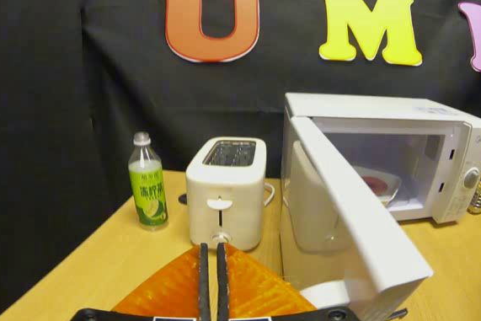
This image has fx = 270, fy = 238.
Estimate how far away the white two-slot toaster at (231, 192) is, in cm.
39.1
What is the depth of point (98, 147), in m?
0.761
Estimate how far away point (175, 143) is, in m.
0.764
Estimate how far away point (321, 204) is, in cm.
17.7
